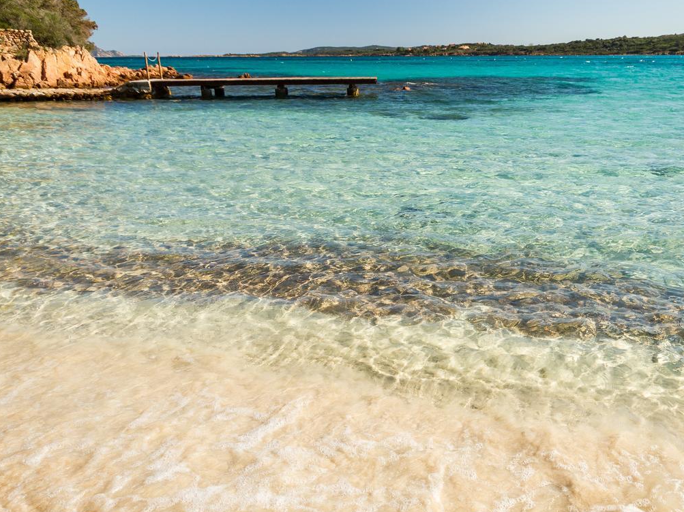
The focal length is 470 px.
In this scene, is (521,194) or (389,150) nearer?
(521,194)

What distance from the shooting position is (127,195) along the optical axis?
973 centimetres

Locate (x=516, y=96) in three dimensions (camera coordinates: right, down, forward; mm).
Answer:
(11401, -10449, 29618)

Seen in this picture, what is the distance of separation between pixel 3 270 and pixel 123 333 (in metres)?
2.74

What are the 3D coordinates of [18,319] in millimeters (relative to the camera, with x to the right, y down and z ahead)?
(-3277, 642, 5091)

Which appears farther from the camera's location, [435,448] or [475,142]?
[475,142]

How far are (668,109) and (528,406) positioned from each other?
77.6ft

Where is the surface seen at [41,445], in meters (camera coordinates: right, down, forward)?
(-1.93, 1.22, 3.24)

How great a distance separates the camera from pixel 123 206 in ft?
29.6

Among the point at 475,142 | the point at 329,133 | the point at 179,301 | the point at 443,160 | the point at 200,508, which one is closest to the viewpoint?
the point at 200,508

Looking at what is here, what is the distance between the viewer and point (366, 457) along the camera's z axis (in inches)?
120

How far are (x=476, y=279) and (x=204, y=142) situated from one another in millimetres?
12520

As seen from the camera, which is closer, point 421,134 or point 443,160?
point 443,160

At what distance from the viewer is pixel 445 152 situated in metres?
13.5

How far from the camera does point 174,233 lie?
7.56 m

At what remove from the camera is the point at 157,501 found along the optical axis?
2.77 m

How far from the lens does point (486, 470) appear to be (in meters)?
2.87

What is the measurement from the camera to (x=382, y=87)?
128ft

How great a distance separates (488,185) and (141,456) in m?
8.53

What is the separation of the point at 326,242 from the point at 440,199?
301 cm

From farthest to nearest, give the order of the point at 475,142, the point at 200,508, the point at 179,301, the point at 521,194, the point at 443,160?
the point at 475,142 → the point at 443,160 → the point at 521,194 → the point at 179,301 → the point at 200,508

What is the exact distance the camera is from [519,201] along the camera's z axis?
8634 mm

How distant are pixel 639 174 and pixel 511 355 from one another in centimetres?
853
